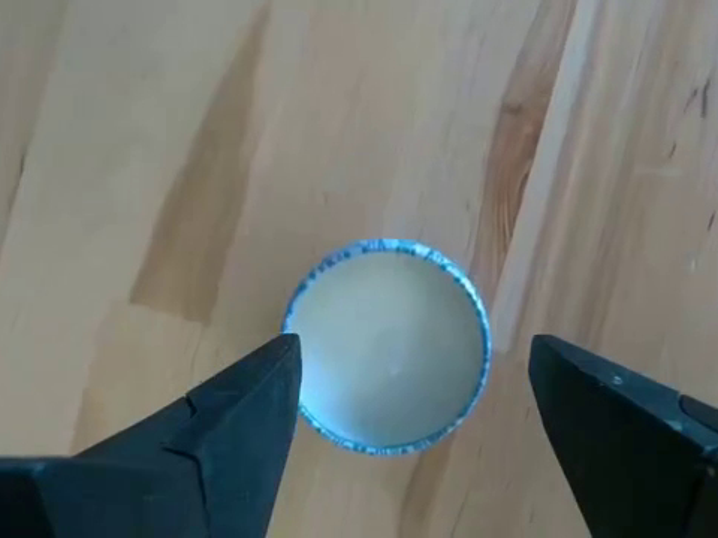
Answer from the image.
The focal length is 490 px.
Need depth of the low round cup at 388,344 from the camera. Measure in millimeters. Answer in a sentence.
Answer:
The range from the camera to the low round cup at 388,344 is 137 millimeters.
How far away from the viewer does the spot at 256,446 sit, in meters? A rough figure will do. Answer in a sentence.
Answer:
From the lens, the spot at 256,446 is about 0.08 meters away.
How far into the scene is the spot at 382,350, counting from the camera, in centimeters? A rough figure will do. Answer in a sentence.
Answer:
The camera is separated from the spot at 382,350 by 14 centimeters.
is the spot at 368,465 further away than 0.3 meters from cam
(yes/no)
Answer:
no
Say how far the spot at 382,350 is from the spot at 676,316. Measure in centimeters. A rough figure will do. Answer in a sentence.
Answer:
A string stretched from the spot at 382,350 to the spot at 676,316 would measure 10 centimeters.
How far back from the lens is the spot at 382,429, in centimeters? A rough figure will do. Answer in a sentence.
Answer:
Along the camera's viewing axis, the spot at 382,429 is 14 centimeters out.
